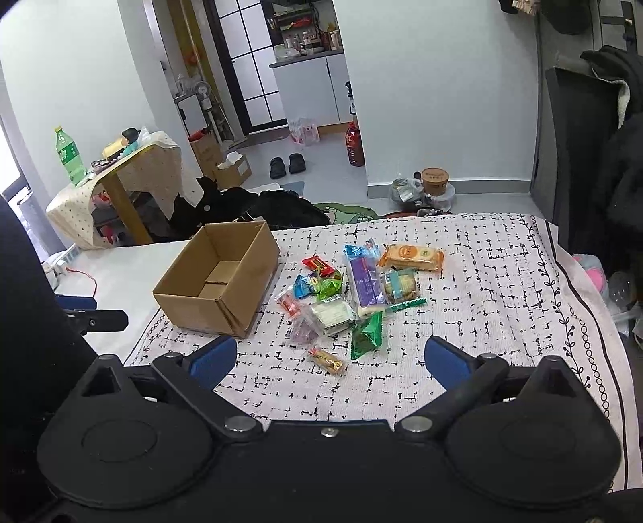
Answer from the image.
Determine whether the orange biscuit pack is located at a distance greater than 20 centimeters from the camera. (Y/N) Y
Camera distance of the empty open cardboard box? 60.1 centimeters
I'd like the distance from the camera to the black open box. not in view
